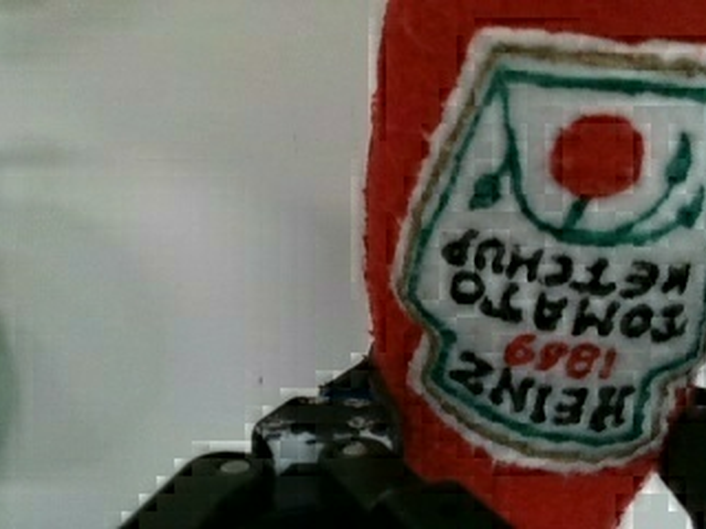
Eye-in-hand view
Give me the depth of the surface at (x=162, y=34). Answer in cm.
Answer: Approximately 28.7 centimetres.
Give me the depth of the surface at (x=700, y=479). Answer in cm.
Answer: Approximately 12.8 centimetres.
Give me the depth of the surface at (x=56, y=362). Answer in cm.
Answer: Approximately 27.2 centimetres.
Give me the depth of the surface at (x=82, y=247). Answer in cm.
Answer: Approximately 27.8 centimetres.
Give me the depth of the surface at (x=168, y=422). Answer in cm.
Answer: Approximately 26.7 centimetres.
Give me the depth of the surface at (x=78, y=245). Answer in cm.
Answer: Approximately 27.9 centimetres.
